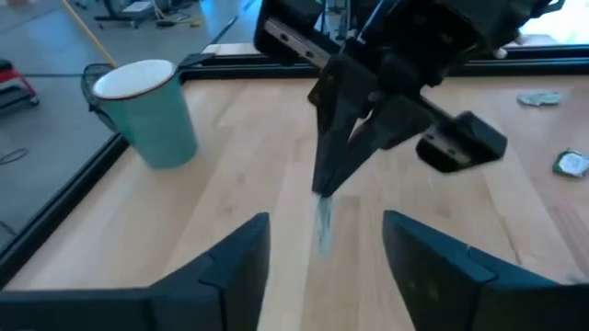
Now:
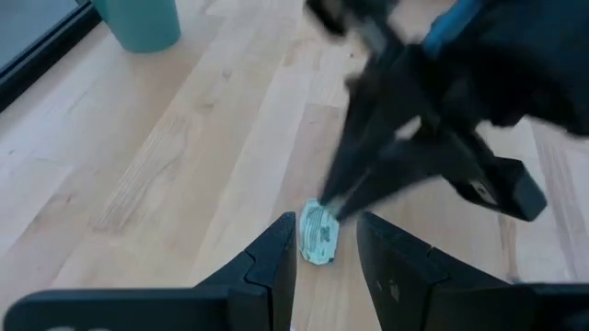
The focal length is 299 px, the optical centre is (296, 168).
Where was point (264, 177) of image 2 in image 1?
[288, 276]
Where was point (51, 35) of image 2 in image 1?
[88, 165]
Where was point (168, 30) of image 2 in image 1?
[186, 145]
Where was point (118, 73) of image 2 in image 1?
[145, 190]
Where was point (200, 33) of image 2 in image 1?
[214, 144]
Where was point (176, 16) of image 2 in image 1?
[193, 133]
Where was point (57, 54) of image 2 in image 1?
[92, 181]
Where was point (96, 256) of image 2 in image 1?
out of view
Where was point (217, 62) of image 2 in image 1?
[232, 168]
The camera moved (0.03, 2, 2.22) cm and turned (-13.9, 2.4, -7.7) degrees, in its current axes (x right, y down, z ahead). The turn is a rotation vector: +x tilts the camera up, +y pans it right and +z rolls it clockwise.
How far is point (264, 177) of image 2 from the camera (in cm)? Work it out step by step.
Match in image 1: (288, 276)
Lens distortion: small
Corrected for the turn = (288, 276) rotated by (13.9, -2.4, 7.7) degrees = (267, 197)
Shift in y = 197 - 177 = 20 px
Pixels from centre = 197 - 168 = 29 px
Depth = (focal length · move down - pixels from centre · move ahead) / shift = (299 · 2 - 29 · 2.22) / 20 = (598 - 64.38) / 20 = 533.62 / 20 = 26.7 cm
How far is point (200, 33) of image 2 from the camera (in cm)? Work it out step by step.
Match in image 1: (214, 144)
Lens distortion: small
Corrected for the turn = (214, 144) rotated by (13.9, -2.4, 7.7) degrees = (205, 55)
Shift in y = 55 - 33 = 22 px
Pixels from centre = 55 - 168 = -113 px
Depth = (focal length · move down - pixels from centre · move ahead) / shift = (299 · 2 - (-113) · 2.22) / 22 = (598 - (-250.86)) / 22 = 848.86 / 22 = 38.6 cm
